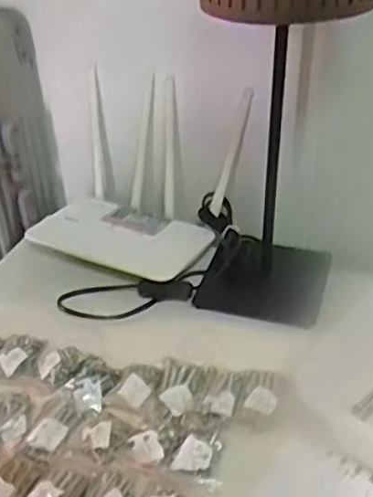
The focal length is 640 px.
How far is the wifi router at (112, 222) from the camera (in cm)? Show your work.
Edges: (170, 76), (119, 272)
Real span ≈ 23.0 cm
Apparent span = sqrt((170 - 119)^2 + (272 - 76)^2) = 203 px
Depth = focal length * real span / apparent span = 640 * 23.0 / 203 = 72.5 cm
